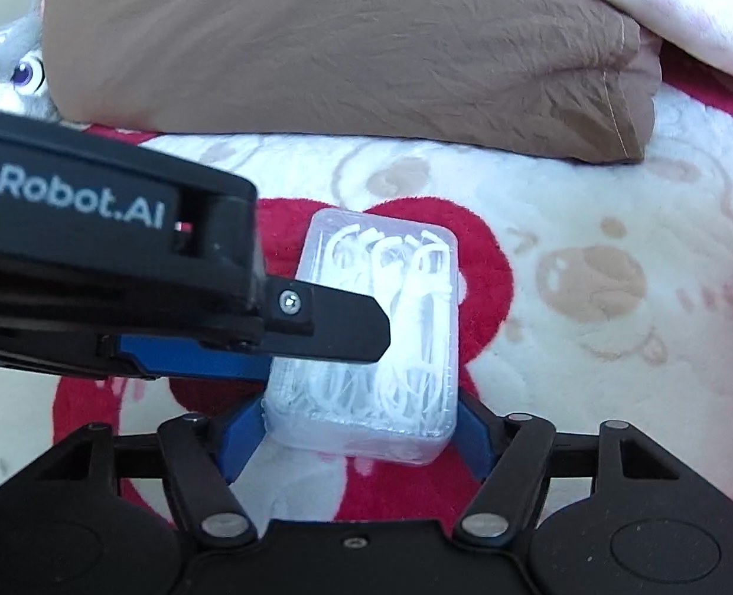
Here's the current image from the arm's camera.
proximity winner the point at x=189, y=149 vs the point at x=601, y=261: the point at x=601, y=261
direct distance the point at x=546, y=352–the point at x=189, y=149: 0.28 meters
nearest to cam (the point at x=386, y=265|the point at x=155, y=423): the point at x=386, y=265
